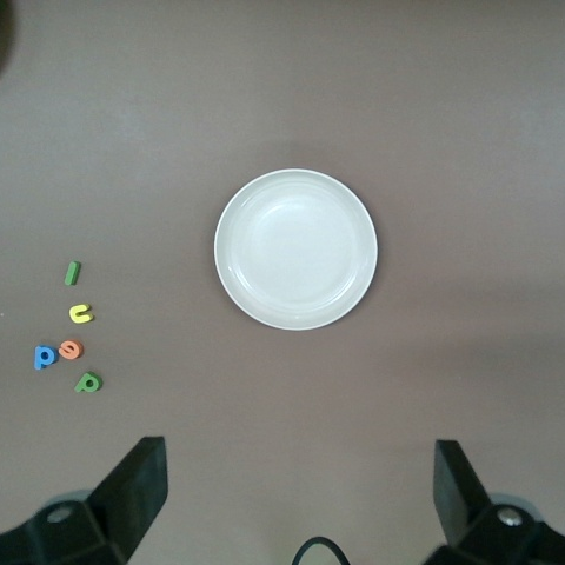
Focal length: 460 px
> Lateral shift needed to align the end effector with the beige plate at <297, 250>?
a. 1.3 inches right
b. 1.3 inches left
b
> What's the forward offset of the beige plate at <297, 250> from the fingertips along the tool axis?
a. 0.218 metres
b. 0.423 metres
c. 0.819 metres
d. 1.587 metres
b
